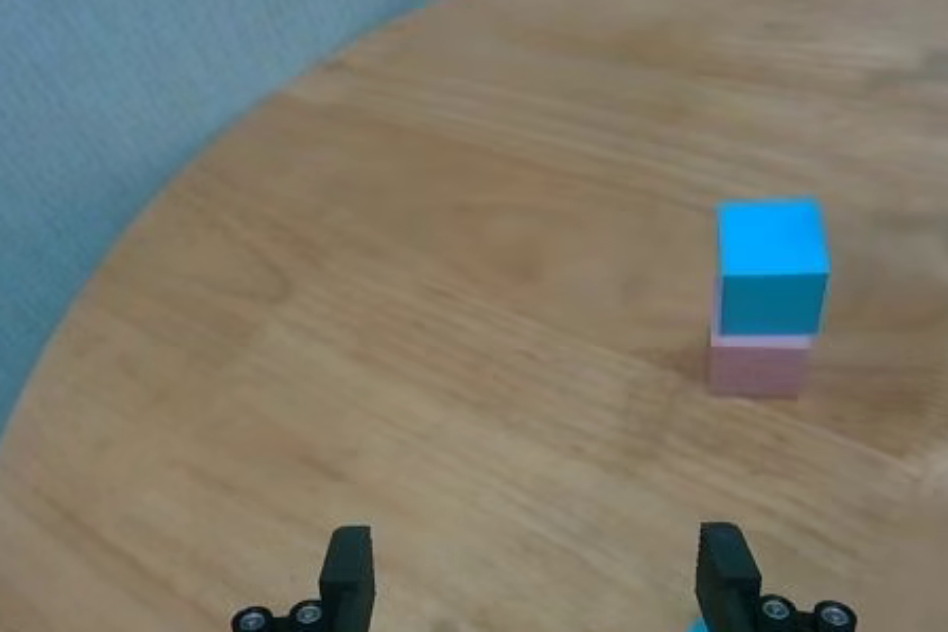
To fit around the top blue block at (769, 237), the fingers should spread 3.0cm.
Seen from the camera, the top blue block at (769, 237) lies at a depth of 24.7cm.
